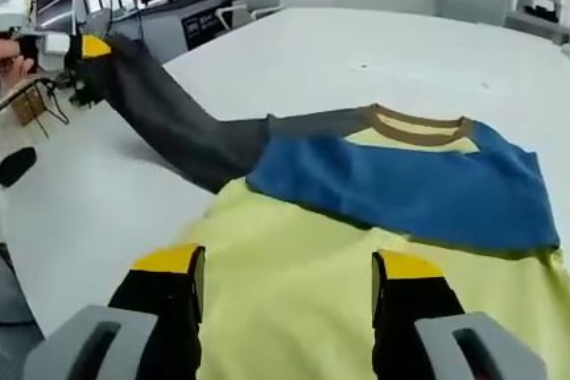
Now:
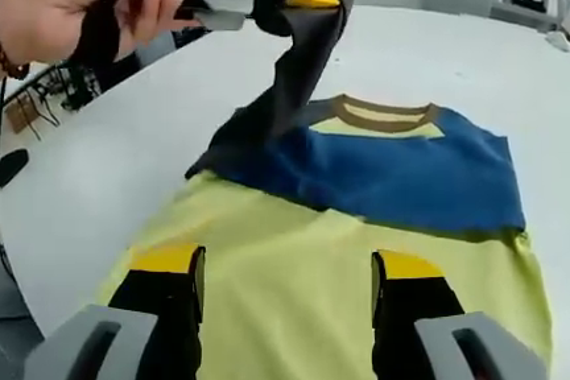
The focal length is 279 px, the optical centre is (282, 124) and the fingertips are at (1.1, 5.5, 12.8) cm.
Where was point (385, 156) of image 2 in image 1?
[423, 171]
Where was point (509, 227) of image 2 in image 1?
[545, 245]
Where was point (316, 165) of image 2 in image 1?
[354, 179]
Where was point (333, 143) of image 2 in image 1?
[370, 155]
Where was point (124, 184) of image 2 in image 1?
[142, 192]
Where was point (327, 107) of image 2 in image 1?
[361, 117]
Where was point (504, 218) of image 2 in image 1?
[539, 235]
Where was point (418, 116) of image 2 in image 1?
[452, 130]
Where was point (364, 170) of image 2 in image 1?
[404, 185]
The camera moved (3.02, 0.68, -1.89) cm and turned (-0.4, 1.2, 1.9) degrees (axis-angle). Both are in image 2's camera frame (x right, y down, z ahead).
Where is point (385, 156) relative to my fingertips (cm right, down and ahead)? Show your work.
Match in image 1: (423, 171)
Lens distortion: too large to triangulate
Depth by eye: about 26.6 cm
Right of the camera: about 10.3 cm
Down from the camera: about 3.2 cm
From the fingertips = (right, down, depth) - fingertips = (10.3, 3.2, 26.6) - (1.1, 5.5, 12.8) = (9.2, -2.3, 13.8) cm
Between the fingers? no
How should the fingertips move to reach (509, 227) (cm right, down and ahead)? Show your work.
Match in image 1: (545, 245)
Lens distortion: too large to triangulate
Depth by eye: about 15.8 cm
Right of the camera: about 18.3 cm
Down from the camera: about 8.3 cm
From the fingertips = (right, down, depth) - fingertips = (18.3, 8.3, 15.8) - (1.1, 5.5, 12.8) = (17.2, 2.8, 3.0) cm
Between the fingers? no
